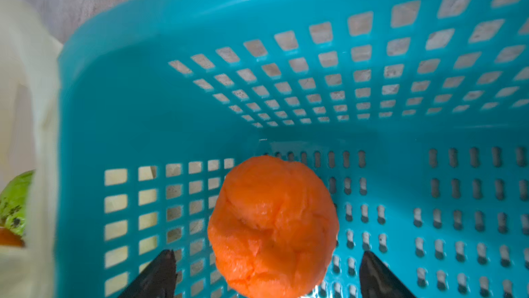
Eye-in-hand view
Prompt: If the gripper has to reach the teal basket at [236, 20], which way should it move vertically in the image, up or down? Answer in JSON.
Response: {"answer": "up"}

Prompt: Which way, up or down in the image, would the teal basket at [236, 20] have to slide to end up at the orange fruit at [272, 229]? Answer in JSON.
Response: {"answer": "down"}

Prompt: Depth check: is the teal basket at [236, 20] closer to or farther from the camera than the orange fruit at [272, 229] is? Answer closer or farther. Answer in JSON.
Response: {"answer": "closer"}

